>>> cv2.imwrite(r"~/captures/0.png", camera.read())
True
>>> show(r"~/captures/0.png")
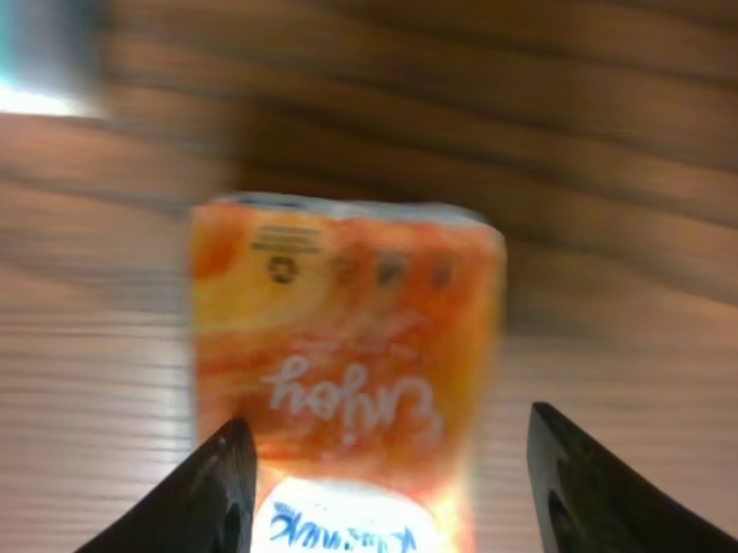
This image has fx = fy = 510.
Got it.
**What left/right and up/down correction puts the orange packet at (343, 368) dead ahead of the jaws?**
Left by 0.006 m and up by 0.014 m.

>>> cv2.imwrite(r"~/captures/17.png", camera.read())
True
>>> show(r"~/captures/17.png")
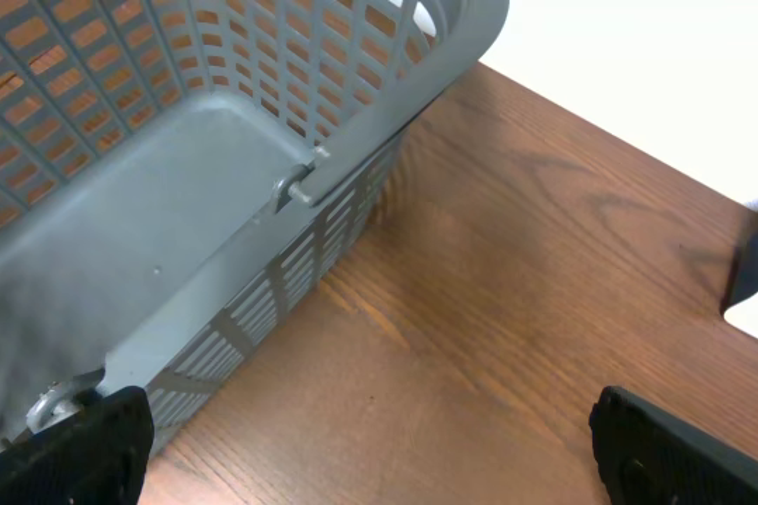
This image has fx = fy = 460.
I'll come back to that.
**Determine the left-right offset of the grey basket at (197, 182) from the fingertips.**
Left by 0.173 m.

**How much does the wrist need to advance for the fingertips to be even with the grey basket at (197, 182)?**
Approximately 0.369 m.

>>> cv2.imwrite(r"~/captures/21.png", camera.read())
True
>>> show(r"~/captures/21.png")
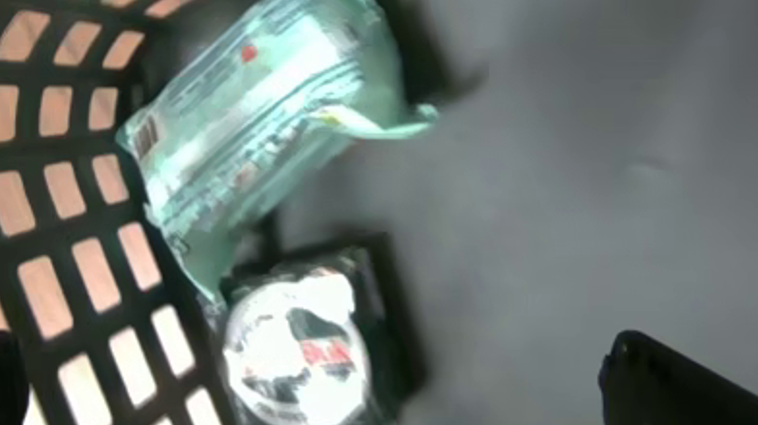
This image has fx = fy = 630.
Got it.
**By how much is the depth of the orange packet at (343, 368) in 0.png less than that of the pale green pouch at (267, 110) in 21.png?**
0.104 m.

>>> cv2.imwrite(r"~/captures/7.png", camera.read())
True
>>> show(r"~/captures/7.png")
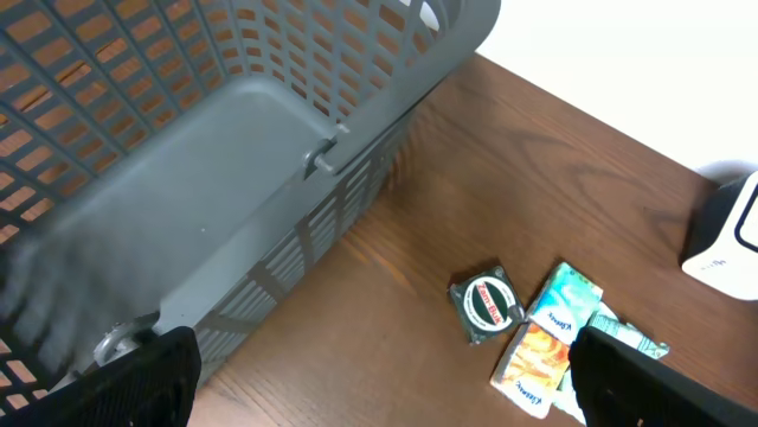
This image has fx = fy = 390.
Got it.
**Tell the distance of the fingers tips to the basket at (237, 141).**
Approximately 0.404 m.

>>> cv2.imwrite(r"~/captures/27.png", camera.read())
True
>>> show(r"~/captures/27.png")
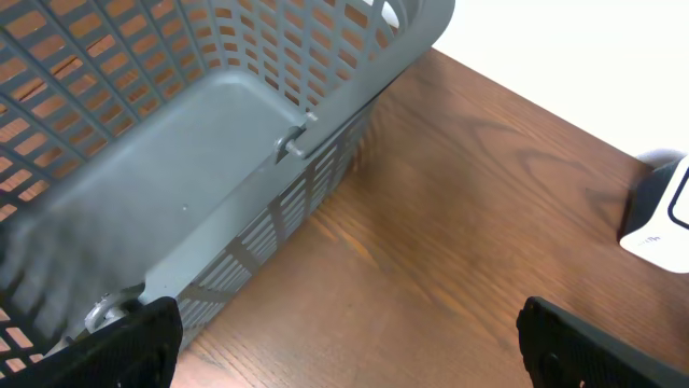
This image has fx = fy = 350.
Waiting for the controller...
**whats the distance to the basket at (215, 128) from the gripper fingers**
Approximately 0.405 m.

